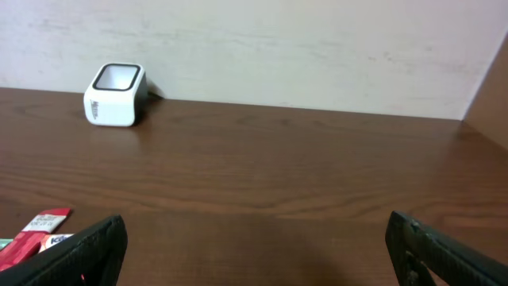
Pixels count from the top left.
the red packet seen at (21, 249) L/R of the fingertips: Left.
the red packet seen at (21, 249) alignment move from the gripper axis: Left: 22.3 cm / down: 12.5 cm.
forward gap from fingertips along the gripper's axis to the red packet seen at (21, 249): 10.8 cm.
